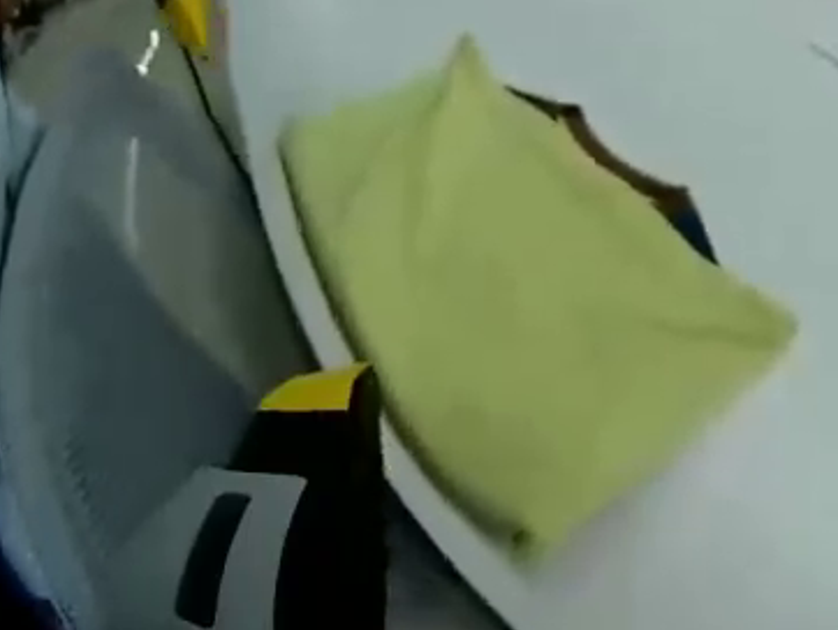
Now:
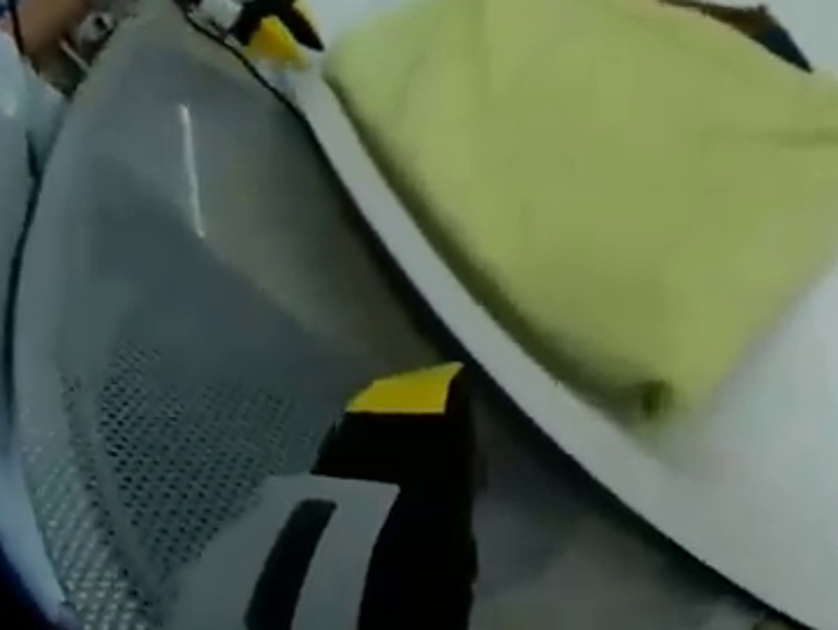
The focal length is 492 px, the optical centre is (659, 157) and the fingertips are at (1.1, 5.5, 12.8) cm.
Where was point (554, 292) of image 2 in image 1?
[447, 425]
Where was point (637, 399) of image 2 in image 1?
[508, 528]
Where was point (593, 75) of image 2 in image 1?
[516, 229]
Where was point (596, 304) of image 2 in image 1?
[481, 444]
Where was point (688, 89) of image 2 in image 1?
[597, 263]
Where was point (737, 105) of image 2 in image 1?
[637, 289]
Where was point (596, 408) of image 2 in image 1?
[473, 527]
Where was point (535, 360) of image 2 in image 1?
[426, 476]
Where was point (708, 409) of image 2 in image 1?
[568, 547]
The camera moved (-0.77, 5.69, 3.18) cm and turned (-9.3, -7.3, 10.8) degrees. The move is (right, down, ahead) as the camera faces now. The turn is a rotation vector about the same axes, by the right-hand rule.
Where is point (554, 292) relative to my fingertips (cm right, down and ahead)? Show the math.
Same point in image 1: (447, 425)
Lens distortion: too large to triangulate
Estimated depth ≈ 19.8 cm
Right of the camera ≈ -4.4 cm
Down from the camera ≈ 5.7 cm
Offset = (right, down, depth) - fingertips = (-4.4, 5.7, 19.8) - (1.1, 5.5, 12.8) = (-5.5, 0.2, 7.0) cm
Between the fingers? no
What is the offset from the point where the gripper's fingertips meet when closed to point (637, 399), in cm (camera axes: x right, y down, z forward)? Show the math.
Same point in image 1: (508, 528)
Lens distortion: too large to triangulate
Estimated depth ≈ 17.0 cm
Right of the camera ≈ -0.8 cm
Down from the camera ≈ 9.1 cm
Offset = (right, down, depth) - fingertips = (-0.8, 9.1, 17.0) - (1.1, 5.5, 12.8) = (-1.9, 3.6, 4.2) cm
Between the fingers? no
